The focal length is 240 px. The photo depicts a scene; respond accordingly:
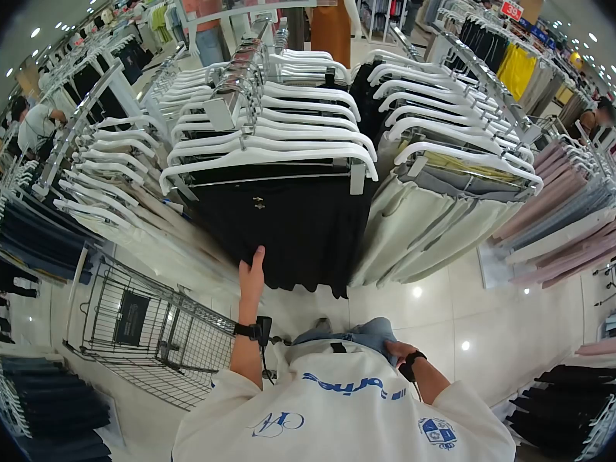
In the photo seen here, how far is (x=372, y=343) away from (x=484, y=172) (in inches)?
22.86

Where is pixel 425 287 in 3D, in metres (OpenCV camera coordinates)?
(0.783, 0.375, 1.413)

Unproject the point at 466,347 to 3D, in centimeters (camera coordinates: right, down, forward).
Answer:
(106.4, 78.8, 119.4)

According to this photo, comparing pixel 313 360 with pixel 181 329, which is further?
pixel 181 329

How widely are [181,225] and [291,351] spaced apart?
0.43 m

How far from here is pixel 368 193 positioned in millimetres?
357

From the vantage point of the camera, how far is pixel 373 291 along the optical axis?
4.551 feet

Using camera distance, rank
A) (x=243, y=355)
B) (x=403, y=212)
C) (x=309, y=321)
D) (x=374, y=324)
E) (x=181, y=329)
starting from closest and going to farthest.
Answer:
(x=243, y=355) → (x=403, y=212) → (x=374, y=324) → (x=181, y=329) → (x=309, y=321)

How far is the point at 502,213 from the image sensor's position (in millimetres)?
424

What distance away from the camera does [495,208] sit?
41.3 cm

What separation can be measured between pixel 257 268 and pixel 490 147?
1.672 feet

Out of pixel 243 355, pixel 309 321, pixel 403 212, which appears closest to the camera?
pixel 243 355

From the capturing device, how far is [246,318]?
0.45 meters

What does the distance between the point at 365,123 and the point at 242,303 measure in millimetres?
531

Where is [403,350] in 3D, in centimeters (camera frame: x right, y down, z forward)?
(27.7, 34.8, 58.6)

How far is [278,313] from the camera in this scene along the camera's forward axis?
142.5 cm

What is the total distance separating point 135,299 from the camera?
81.9 centimetres

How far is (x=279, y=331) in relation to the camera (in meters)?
1.35

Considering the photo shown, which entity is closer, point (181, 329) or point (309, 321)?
point (181, 329)

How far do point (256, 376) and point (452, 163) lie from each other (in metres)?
0.57

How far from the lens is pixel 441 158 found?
38.3 centimetres

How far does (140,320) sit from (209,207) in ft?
2.80

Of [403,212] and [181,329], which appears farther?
[181,329]
